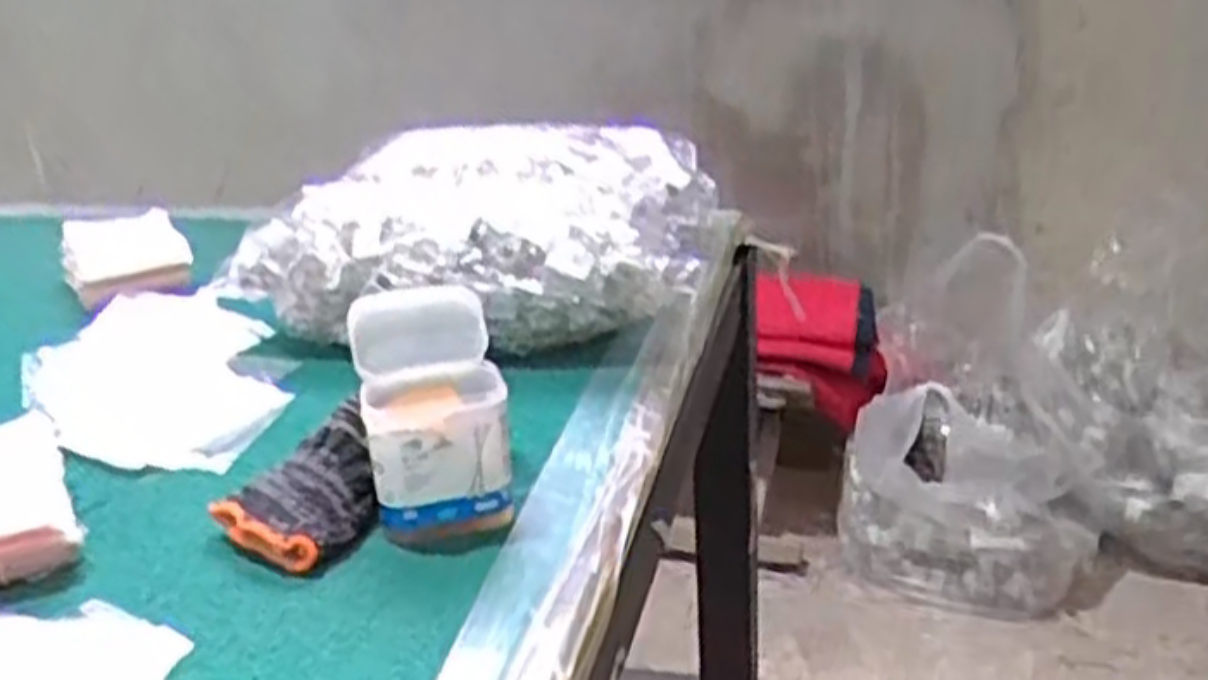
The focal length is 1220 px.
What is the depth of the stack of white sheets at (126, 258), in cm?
89.6
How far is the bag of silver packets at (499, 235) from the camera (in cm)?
81.8
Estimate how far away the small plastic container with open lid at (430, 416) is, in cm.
57.4
